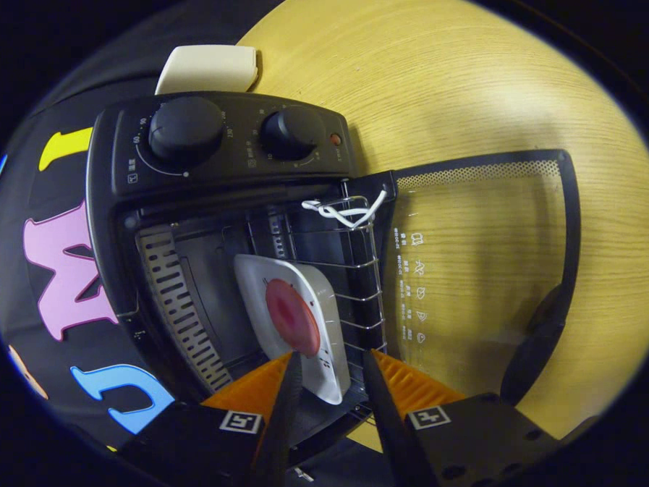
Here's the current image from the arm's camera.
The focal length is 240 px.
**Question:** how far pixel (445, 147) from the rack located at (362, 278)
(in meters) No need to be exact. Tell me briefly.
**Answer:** 0.13 m or so.

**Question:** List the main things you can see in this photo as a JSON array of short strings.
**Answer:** ["black toaster oven", "open glass door", "wire rack", "white plate-like object with a red round patch", "white tie", "two control knobs", "wooden surface", "black cloth", "colourful letters", "off-white object", "gripper with orange fingers"]

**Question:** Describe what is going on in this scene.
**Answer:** A gripper with orange fingers is positioned in front of a black toaster oven whose glass door is open. Inside the oven is a white plate-like object with a red round patch, next to a wire rack with a white tie on it. The oven sits by a light wooden surface and a black cloth with colourful letters.

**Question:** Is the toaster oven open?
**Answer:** Yes, it is open.

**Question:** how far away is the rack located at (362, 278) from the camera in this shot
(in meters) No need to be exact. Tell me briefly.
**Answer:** That's 0.17 m.

